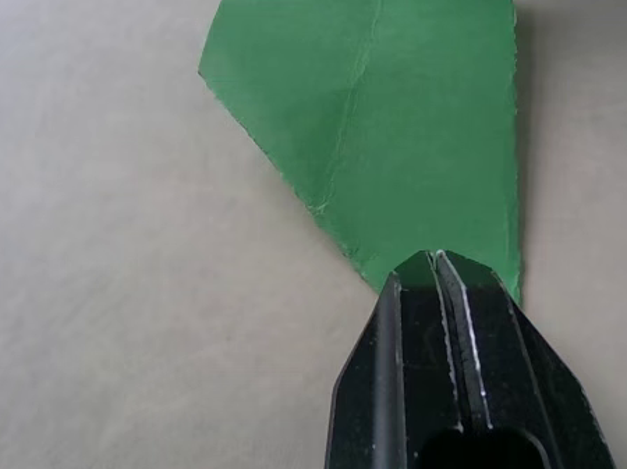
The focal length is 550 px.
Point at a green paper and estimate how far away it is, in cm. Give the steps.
Position in the image: (358, 53)
Edge pixels: (224, 104), (512, 97)
Apparent span = √((512 − 224)² + (104 − 97)²) = 288 px
Physical span ≈ 6.7 cm
Depth = focal length × physical span / apparent span = 550 × 6.7 / 288 = 12.8 cm
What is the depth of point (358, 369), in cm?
7.2
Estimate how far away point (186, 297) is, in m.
0.099
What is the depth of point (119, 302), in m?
0.098
